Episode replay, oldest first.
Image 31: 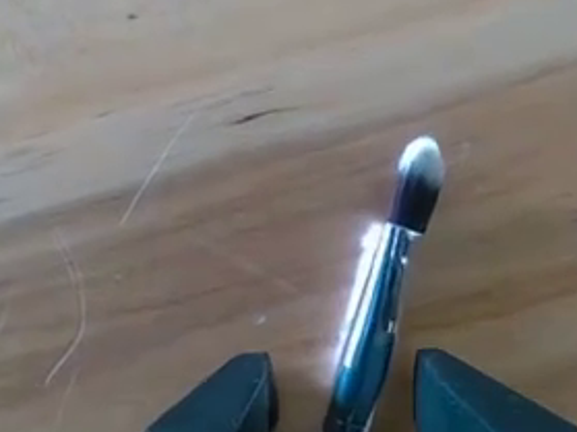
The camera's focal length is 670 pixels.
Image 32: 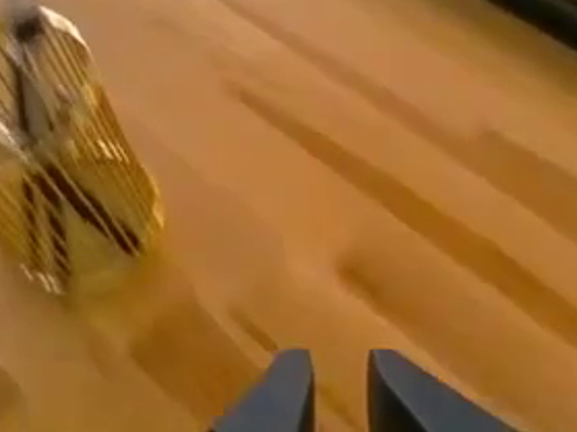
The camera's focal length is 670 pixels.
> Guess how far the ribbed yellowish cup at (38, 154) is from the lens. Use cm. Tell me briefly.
23.7 centimeters, roughly.
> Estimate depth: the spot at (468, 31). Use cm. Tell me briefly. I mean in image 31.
Maybe 10.5 centimeters.
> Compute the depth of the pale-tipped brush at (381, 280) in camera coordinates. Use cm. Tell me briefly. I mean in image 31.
The camera is 10.0 centimeters from the pale-tipped brush at (381, 280).
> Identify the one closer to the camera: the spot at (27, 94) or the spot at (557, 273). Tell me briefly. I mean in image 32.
the spot at (27, 94)
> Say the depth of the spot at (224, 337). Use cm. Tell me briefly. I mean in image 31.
That's 9.9 centimeters.
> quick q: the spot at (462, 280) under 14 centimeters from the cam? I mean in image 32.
No
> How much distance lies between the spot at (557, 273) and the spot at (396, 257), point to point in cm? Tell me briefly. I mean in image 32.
About 7.2 centimeters, straight-line.
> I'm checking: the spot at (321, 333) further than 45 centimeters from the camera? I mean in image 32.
No
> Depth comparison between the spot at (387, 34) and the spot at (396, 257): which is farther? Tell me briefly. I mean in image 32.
The spot at (387, 34) is farther.
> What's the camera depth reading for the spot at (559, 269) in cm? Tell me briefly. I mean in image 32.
Its depth is about 30.1 centimeters.
